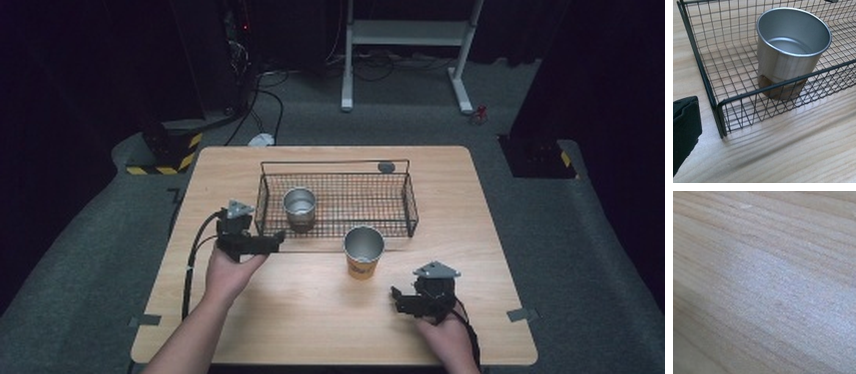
Operator: Quick one: depth of the surface at <823, 334>?
[1] 0.102 m [2] 0.190 m [3] 0.055 m
Robot: [1] 0.102 m
Operator: Where along the depth axis is the surface at <830, 293>, counting from the camera?
[1] 0.109 m [2] 0.076 m [3] 0.156 m
Robot: [1] 0.109 m
Operator: What's the distance from my viewpoint to the surface at <755, 326>?
[1] 0.236 m [2] 0.103 m [3] 0.156 m
Robot: [2] 0.103 m
